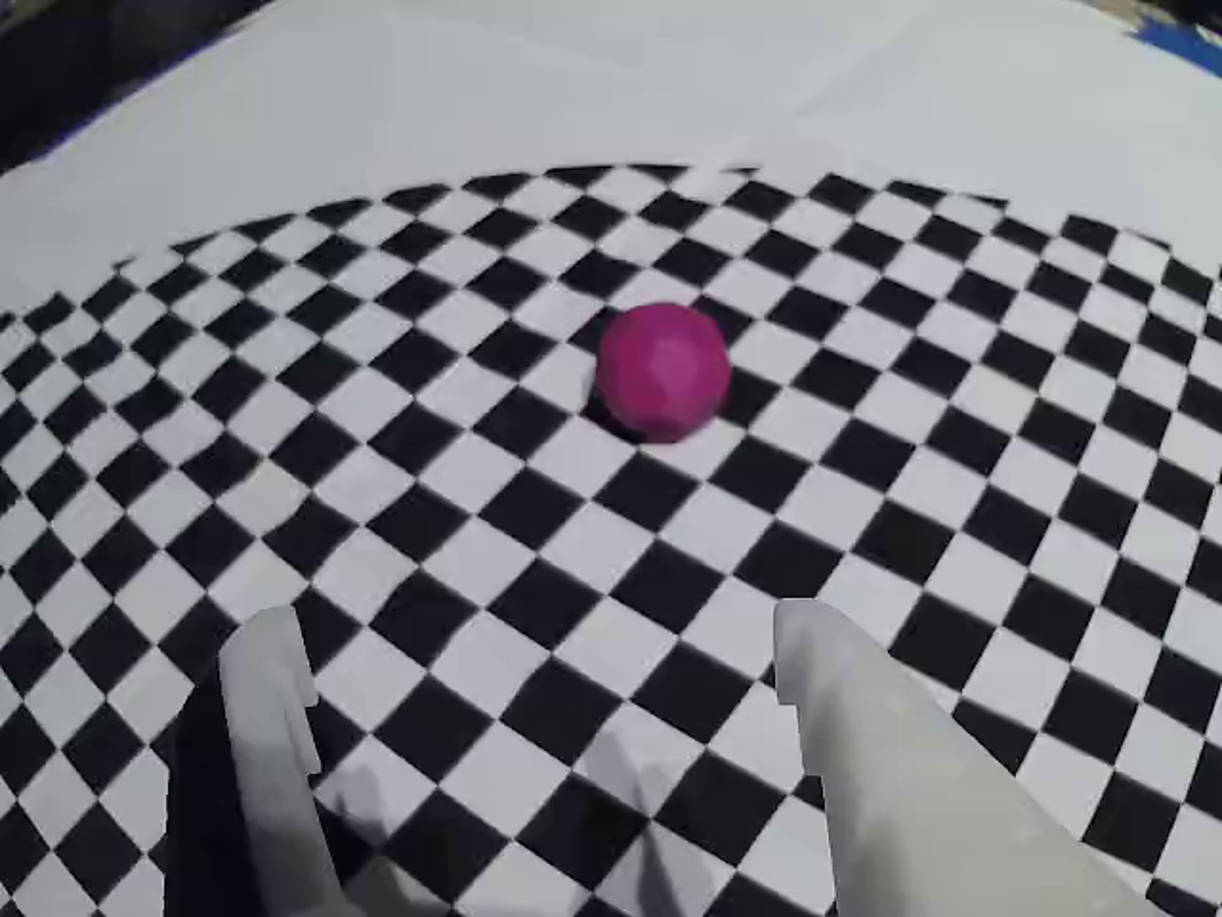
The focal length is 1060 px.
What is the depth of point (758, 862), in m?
0.195
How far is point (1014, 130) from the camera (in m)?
0.381
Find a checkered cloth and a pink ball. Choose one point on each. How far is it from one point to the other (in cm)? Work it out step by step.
Checkered cloth: pixel (325, 409), depth ≈ 27.6 cm
Pink ball: pixel (663, 362), depth ≈ 25.0 cm
Difference in the image plane ≈ 9.5 cm
Depth difference = 27.6 - 25.0 = 2.6 cm
Distance = √(difference in the image plane² + depth difference²) = √(9.5² + 2.6²) = 9.8 cm
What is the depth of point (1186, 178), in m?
0.366
